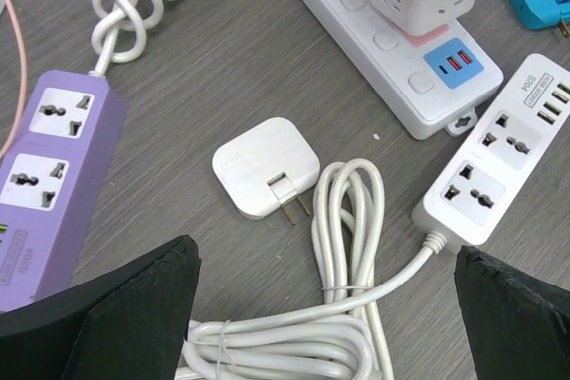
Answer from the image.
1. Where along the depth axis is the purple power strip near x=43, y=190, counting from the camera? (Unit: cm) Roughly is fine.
26 cm
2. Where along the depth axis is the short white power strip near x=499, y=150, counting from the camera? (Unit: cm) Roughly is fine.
29 cm
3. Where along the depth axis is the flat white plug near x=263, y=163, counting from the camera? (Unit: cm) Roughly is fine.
29 cm
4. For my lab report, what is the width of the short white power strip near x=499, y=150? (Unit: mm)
49 mm
